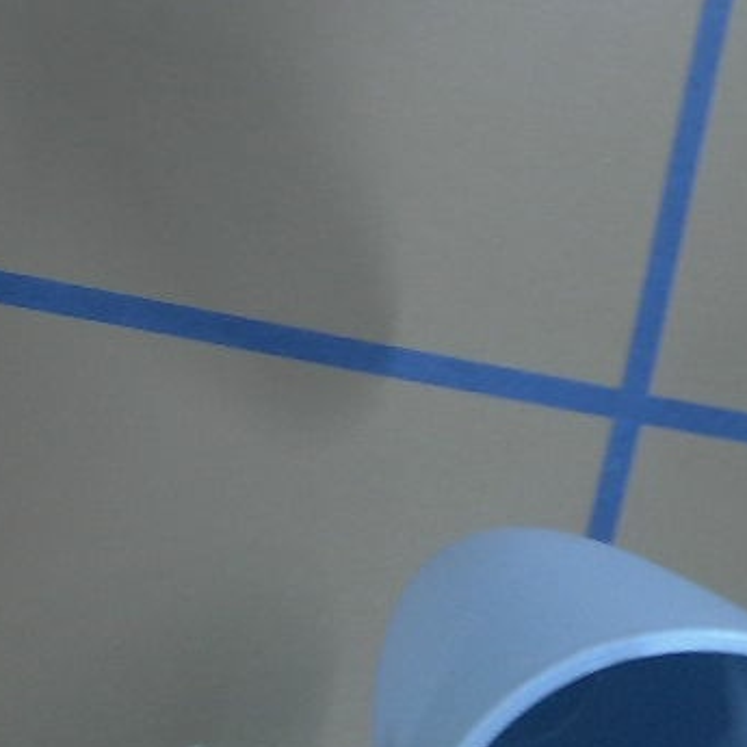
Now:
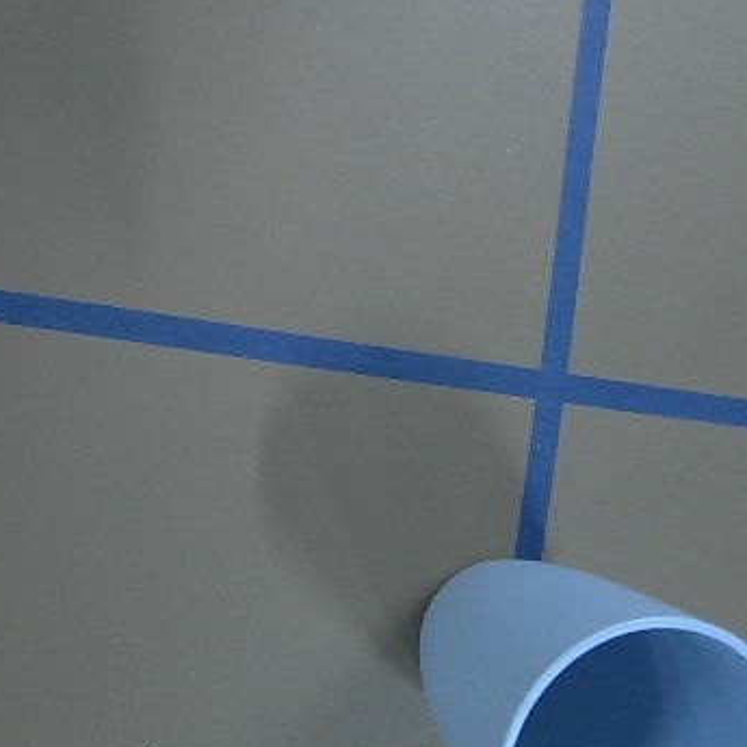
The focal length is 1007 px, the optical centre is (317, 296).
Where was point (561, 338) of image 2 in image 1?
[646, 358]
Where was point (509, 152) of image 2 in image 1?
[608, 162]
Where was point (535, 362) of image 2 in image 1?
[616, 382]
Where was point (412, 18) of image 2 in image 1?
[516, 15]
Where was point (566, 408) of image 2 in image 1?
[643, 429]
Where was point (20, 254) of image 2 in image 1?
[99, 248]
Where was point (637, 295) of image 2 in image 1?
[730, 317]
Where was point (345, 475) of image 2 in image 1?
[413, 484]
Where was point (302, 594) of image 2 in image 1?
[362, 597]
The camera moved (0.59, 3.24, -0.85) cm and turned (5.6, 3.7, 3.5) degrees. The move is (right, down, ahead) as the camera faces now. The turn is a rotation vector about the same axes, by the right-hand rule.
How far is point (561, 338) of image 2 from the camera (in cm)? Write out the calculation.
Match in image 1: (646, 358)
Lens distortion: small
Without the rotation = (646, 358) rotated by (-5.6, -3.7, -3.5) degrees = (584, 437)
Shift in y = 437 - 338 = 99 px
Pixels from centre = 437 - 296 = 141 px
Depth = (focal length × move down - pixels from centre × move ahead) / shift = (1007 × 3.24 - 141 × (-0.85)) / 99 = (3262.68 - (-119.85)) / 99 = 3382.53 / 99 = 34.2 cm
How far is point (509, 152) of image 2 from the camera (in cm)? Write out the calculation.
Match in image 1: (608, 162)
Lens distortion: small
Without the rotation = (608, 162) rotated by (-5.6, -3.7, -3.5) degrees = (531, 247)
Shift in y = 247 - 152 = 95 px
Pixels from centre = 247 - 296 = -49 px
Depth = (focal length × move down - pixels from centre × move ahead) / shift = (1007 × 3.24 - (-49) × (-0.85)) / 95 = (3262.68 - 41.65) / 95 = 3221.03 / 95 = 33.9 cm
